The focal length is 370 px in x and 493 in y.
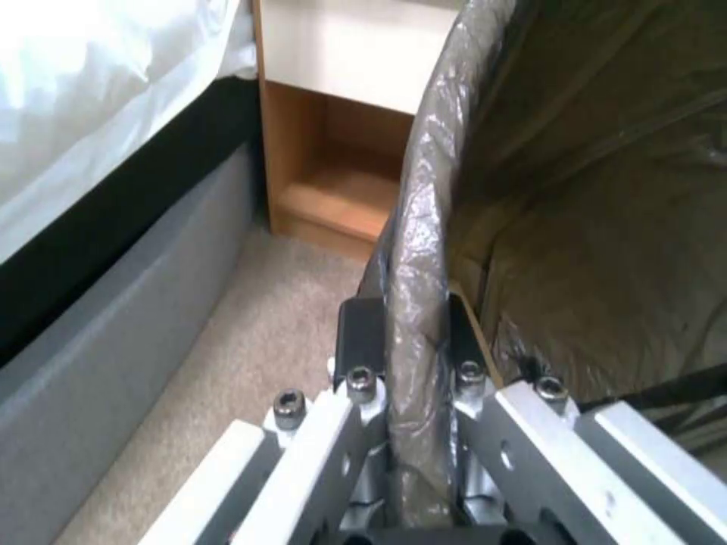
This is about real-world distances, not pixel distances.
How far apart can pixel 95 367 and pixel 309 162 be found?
24.15 inches

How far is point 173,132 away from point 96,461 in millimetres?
359

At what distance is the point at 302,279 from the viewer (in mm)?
795

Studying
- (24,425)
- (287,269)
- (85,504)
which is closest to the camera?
(24,425)

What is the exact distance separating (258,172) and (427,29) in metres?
0.462

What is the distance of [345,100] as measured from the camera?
100.5cm

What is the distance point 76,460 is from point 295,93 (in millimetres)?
641

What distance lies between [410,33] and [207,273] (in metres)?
0.461

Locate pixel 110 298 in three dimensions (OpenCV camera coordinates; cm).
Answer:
(-32.5, 2.2, 47.9)

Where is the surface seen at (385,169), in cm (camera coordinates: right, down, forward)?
(6.4, -21.1, 97.5)

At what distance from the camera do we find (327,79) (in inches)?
25.88

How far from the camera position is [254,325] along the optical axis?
712 millimetres

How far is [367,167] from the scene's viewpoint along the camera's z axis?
3.197ft

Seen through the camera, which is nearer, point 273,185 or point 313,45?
point 313,45

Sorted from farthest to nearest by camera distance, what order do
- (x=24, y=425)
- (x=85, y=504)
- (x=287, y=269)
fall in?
(x=287, y=269)
(x=85, y=504)
(x=24, y=425)

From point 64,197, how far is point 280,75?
0.408m

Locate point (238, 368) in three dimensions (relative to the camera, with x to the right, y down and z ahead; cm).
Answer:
(-21.4, 12.2, 65.3)

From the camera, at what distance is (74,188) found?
1.267 feet

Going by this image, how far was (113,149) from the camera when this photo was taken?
41.2 centimetres

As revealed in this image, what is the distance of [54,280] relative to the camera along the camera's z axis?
416 mm

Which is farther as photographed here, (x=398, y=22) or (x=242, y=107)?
(x=242, y=107)

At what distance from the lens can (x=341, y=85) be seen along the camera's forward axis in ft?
2.140
